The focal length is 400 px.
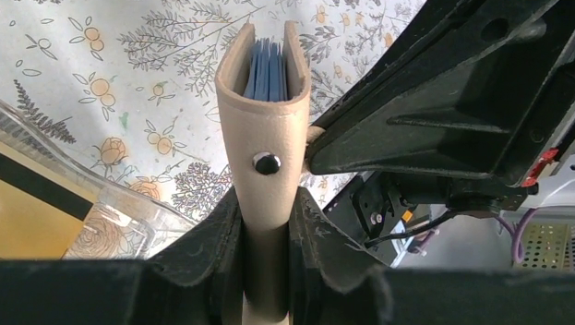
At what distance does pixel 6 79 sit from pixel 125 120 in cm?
7.4

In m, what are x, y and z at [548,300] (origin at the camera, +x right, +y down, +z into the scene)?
(0.021, 0.011, 0.032)

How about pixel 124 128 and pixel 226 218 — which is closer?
pixel 226 218

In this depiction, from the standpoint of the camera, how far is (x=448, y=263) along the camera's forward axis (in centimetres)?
59.8

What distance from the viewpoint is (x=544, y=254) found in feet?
2.527

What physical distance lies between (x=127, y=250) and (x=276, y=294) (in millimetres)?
185

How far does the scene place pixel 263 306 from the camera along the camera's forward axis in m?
0.124

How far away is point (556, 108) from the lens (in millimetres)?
141

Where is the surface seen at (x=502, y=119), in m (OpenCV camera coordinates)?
(0.083, -0.017, 0.155)

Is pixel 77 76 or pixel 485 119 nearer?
pixel 485 119

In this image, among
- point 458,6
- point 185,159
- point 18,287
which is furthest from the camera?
point 185,159

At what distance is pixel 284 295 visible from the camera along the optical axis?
0.402ft

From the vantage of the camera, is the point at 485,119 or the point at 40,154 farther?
the point at 40,154

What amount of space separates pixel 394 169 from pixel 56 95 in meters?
0.211

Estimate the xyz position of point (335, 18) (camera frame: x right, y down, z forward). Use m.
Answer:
(0.055, -0.167, 0.453)

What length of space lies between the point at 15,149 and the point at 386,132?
212mm

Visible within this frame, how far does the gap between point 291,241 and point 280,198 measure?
0.013m

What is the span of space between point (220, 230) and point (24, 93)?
0.671 ft

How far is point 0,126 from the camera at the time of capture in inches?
8.76

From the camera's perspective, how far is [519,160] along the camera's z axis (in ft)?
0.517

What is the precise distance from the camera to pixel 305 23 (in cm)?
41.6

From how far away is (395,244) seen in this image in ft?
1.646

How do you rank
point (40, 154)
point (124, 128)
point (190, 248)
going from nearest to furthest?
point (190, 248) → point (40, 154) → point (124, 128)
